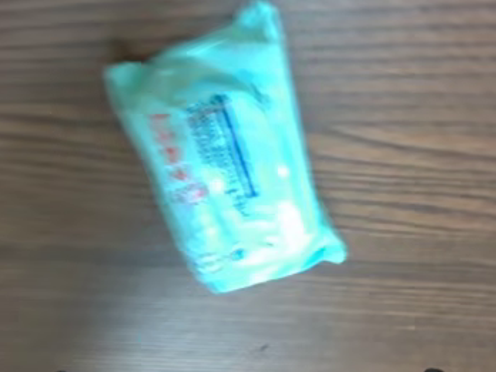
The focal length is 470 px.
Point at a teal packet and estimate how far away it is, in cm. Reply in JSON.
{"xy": [205, 106], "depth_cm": 19.6}
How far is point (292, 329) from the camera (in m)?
0.275
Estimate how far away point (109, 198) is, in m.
0.236
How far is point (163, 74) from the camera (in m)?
0.201
